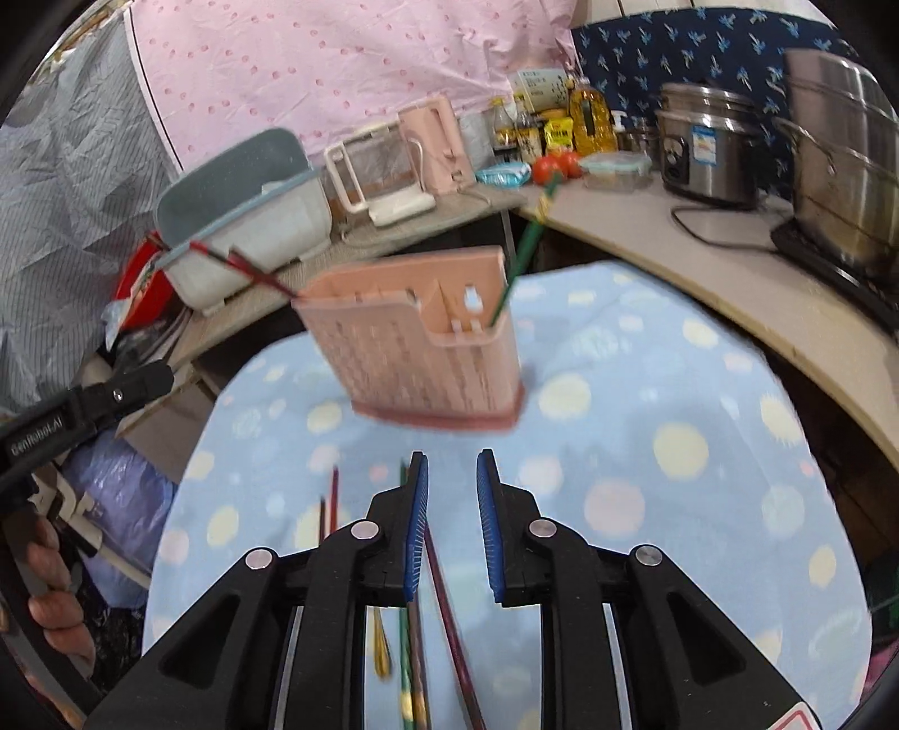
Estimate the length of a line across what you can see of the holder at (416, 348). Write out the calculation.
Physical span ≈ 15.7 cm
Opposite edges: (395, 257), (419, 424)
Span in pixels = sqrt((419 - 395)^2 + (424 - 257)^2) = 169 px
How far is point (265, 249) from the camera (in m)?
0.594
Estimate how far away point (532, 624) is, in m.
0.182
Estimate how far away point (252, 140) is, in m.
0.539
